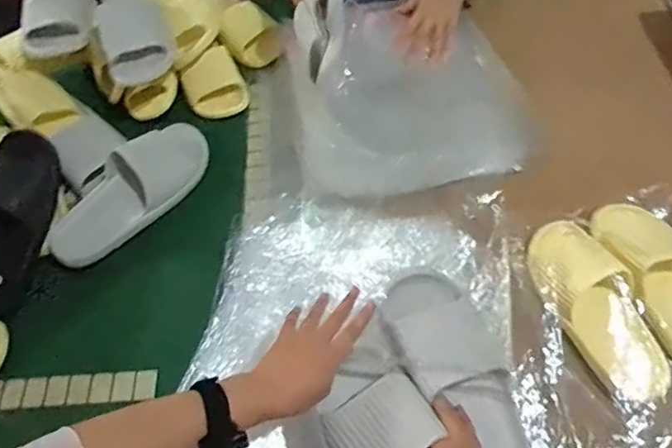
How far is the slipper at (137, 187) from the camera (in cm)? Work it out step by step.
Edge pixels: (49, 250), (203, 135)
Physical span across the line of sight ≈ 30.1 cm
Apparent span = sqrt((203 - 49)^2 + (250 - 135)^2) = 192 px
Focal length ≈ 550 px
Depth = focal length * physical span / apparent span = 550 * 30.1 / 192 = 86.2 cm
